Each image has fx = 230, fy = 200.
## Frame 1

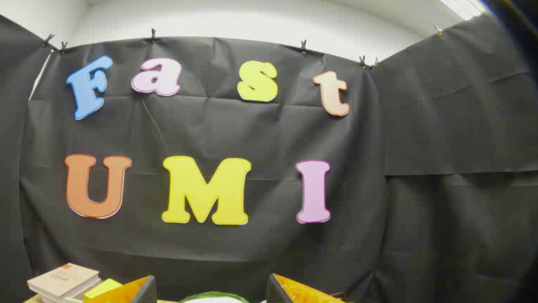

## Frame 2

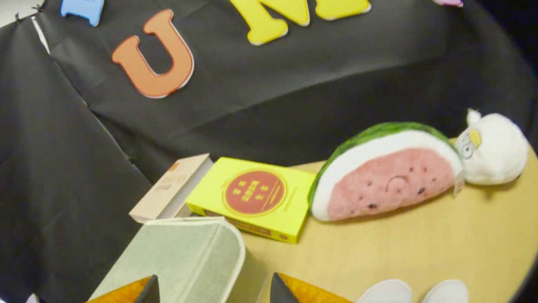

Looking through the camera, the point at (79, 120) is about 70 centimeters away.
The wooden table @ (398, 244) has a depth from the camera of 30 centimeters.
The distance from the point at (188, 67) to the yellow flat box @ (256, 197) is 48 centimeters.
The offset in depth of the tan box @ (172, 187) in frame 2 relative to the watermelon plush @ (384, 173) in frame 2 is 21 centimeters.
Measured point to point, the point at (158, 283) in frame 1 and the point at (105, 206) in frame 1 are 43 centimeters apart.
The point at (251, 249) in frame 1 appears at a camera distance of 83 centimeters.
